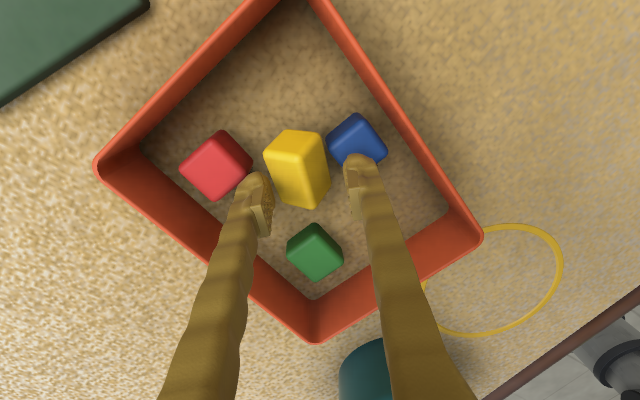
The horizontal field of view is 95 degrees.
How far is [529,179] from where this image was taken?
0.210m

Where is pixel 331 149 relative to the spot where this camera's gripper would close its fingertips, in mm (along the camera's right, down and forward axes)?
(13, -20, -5)

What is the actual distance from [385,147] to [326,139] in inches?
1.44

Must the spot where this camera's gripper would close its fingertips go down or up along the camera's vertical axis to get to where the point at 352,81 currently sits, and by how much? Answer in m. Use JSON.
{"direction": "up", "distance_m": 0.061}

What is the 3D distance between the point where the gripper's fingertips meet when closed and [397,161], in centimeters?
6.6

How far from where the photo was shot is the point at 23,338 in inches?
9.69

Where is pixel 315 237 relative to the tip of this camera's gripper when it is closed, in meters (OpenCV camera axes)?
(0.004, 0.035, 0.027)

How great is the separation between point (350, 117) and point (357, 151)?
0.082 feet

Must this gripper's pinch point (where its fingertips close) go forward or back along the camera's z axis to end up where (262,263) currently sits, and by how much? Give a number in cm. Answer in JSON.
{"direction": "forward", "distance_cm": 4.9}

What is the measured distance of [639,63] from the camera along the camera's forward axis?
0.180 meters

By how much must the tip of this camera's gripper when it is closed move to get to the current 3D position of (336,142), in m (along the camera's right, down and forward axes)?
(0.016, -0.023, -0.006)

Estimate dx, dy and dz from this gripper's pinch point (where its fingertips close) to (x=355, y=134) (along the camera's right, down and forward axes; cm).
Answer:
(2.7, -2.8, -0.8)

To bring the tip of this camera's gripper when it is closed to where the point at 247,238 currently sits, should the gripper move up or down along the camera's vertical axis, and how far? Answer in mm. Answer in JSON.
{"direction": "down", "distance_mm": 25}

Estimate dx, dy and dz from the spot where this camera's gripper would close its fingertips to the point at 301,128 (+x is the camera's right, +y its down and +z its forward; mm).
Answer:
(-5, -36, 12)

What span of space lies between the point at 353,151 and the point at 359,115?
0.023 meters

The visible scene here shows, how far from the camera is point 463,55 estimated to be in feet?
0.566

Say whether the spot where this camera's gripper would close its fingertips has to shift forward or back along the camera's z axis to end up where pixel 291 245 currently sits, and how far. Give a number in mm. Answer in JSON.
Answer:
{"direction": "forward", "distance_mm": 37}

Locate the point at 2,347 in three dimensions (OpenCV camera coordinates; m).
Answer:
(-0.269, 0.125, 0.249)

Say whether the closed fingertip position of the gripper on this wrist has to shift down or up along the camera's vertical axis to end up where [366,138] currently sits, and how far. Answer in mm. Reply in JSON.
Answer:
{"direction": "up", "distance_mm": 26}

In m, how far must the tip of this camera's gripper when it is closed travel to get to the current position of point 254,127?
0.050
